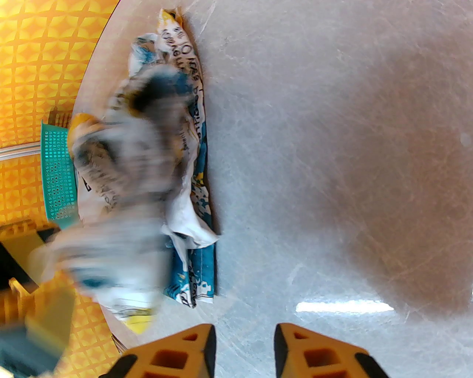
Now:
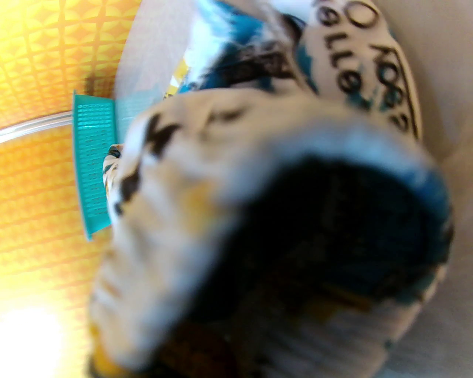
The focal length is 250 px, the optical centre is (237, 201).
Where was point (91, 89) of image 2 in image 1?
[53, 121]
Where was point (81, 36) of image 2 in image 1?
[51, 74]
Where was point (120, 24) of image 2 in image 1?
[78, 66]
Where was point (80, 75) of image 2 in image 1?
[46, 108]
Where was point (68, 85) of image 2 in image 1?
[36, 117]
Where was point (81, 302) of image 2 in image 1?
hidden
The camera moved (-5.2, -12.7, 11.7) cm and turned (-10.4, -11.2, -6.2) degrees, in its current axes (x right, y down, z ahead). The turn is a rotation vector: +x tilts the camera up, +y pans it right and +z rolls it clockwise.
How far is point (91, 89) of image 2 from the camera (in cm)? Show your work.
Match in image 1: (53, 121)
Lens distortion: too large to triangulate
Estimated depth ≈ 50.1 cm
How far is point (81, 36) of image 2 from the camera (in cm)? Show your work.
Match in image 1: (51, 74)
Lens distortion: too large to triangulate
Estimated depth ≈ 29.1 cm
